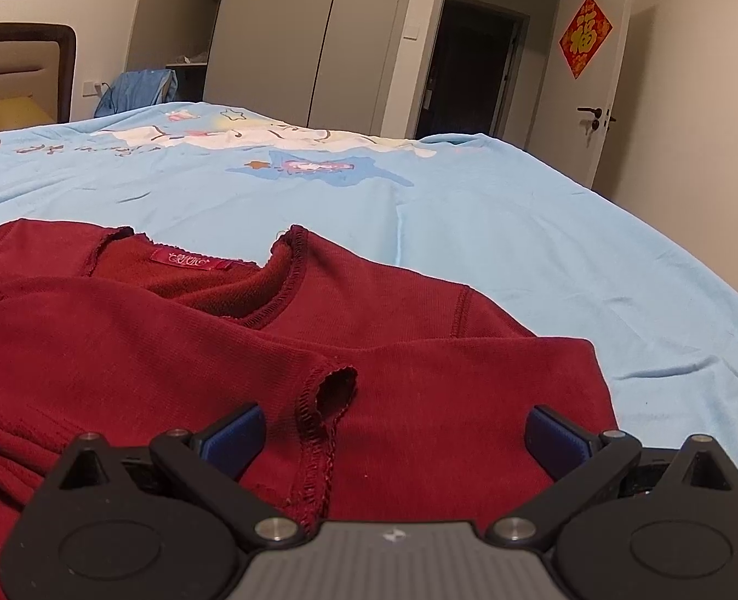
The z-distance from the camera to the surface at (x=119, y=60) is 1.99 m.
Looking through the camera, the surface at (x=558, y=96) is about 2.07 m away.
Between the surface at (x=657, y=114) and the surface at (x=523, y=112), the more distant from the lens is the surface at (x=523, y=112).
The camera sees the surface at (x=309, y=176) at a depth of 0.53 m.
